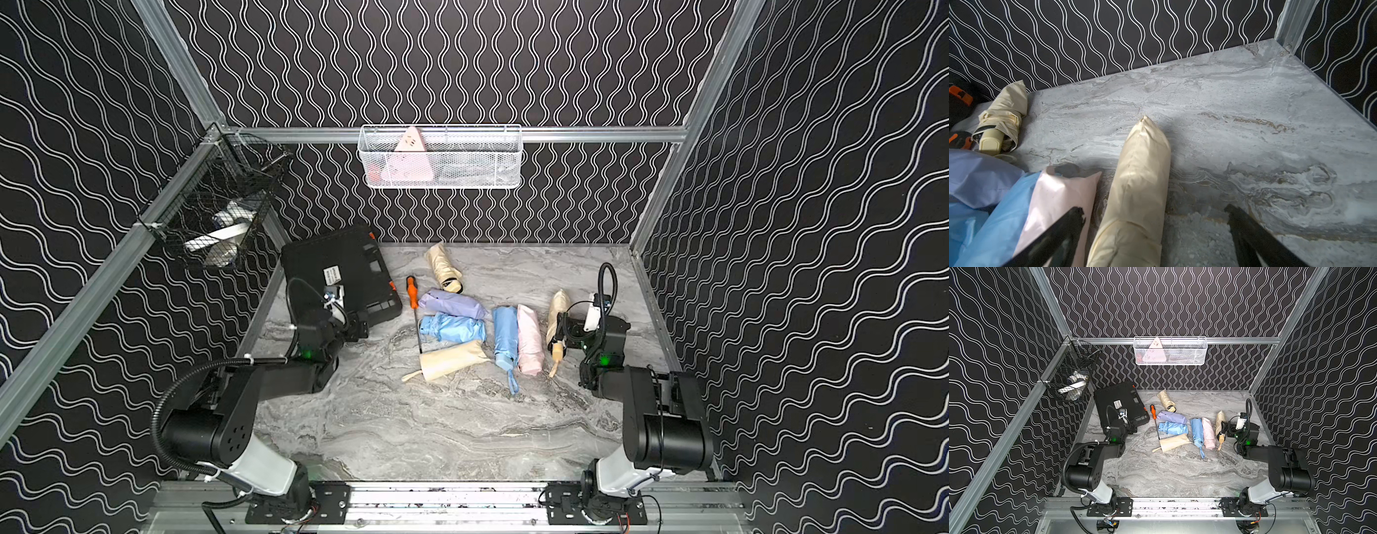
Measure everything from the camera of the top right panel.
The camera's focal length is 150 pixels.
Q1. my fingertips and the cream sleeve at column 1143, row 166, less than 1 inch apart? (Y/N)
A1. N

